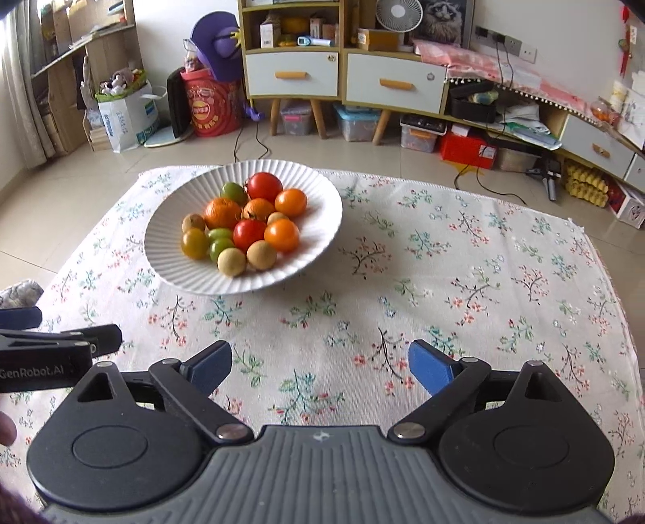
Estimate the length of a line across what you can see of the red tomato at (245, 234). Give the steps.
Actual span ≈ 3.3 cm
Opposite edges: (234, 243), (262, 222)
Span in the image = sqrt((262 - 234)^2 + (243 - 222)^2) = 35 px
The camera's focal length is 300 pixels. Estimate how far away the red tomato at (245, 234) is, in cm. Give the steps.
Depth = focal length * actual span / span in the image = 300 * 3.3 / 35 = 28.3 cm
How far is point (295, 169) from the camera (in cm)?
34.1
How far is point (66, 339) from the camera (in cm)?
10.7
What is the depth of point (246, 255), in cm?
27.2
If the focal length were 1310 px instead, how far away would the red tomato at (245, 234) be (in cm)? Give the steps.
Depth = focal length * actual span / span in the image = 1310 * 3.3 / 35 = 123.5 cm
